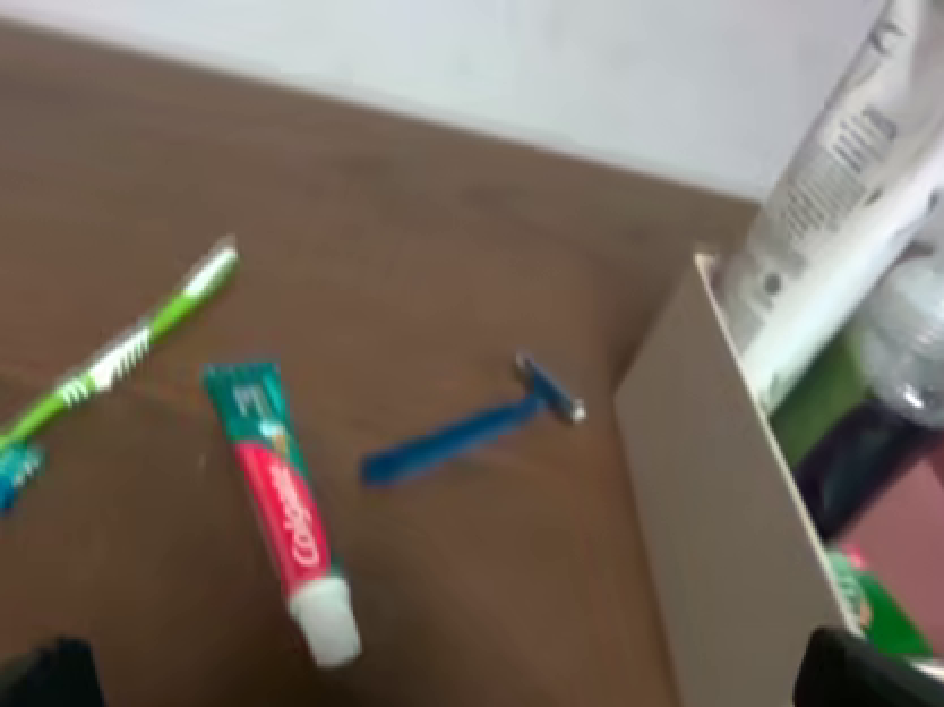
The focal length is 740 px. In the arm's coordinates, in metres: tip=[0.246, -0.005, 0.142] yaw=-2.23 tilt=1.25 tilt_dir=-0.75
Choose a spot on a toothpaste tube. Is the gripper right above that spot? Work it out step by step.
Toothpaste tube: at (247, 388)
Spot straight below the gripper: below the picture
Offset right in the picture ≈ -0.044 m
Offset up in the picture ≈ 0.184 m
Picture right, in the arm's axes = (cos(yaw), sin(yaw)) = (cos(-2.23), sin(-2.23)) = (-0.612, -0.790)
Picture up, in the arm's axes = (-sin(yaw), cos(yaw)) = (0.790, -0.612)
Move = offset right × picture right + offset up × picture up = -0.044 × (-0.612, -0.790) + 0.184 × (0.790, -0.612) = (0.172, -0.078) m
Target = tip + move = (0.246, -0.005) + (0.172, -0.078) = (0.418, -0.083) m
Distance to move = √(0.172² + (-0.078)²) = 0.189 m
Lined up (within 0.02 m)? 0.189 ≥ 0.02, so no
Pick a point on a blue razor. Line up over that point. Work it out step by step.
Blue razor: at (413, 456)
Spot straight below the gripper: below the picture
Offset right in the picture ≈ 0.030 m
Offset up in the picture ≈ 0.165 m
Picture right, in the arm's axes = (cos(yaw), sin(yaw)) = (cos(-2.23), sin(-2.23)) = (-0.612, -0.790)
Picture up, in the arm's axes = (-sin(yaw), cos(yaw)) = (0.790, -0.612)
Move = offset right × picture right + offset up × picture up = 0.030 × (-0.612, -0.790) + 0.165 × (0.790, -0.612) = (0.112, -0.125) m
Target = tip + move = (0.246, -0.005) + (0.112, -0.125) = (0.358, -0.130) m
Distance to move = √(0.112² + (-0.125)²) = 0.168 m
Already lined up (within 0.02 m)? 0.168 ≥ 0.02, so no
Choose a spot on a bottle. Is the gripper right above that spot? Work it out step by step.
Bottle: at (881, 399)
Spot straight below the gripper: below the picture
Offset right in the picture ≈ 0.190 m
Offset up in the picture ≈ 0.152 m
Picture right, in the arm's axes = (cos(yaw), sin(yaw)) = (cos(-2.23), sin(-2.23)) = (-0.612, -0.790)
Picture up, in the arm's axes = (-sin(yaw), cos(yaw)) = (0.790, -0.612)
Move = offset right × picture right + offset up × picture up = 0.190 × (-0.612, -0.790) + 0.152 × (0.790, -0.612) = (0.004, -0.243) m
Target = tip + move = (0.246, -0.005) + (0.004, -0.243) = (0.250, -0.248) m
Distance to move = √(0.004² + (-0.243)²) = 0.243 m
Lined up (within 0.02 m)? 0.243 ≥ 0.02, so no
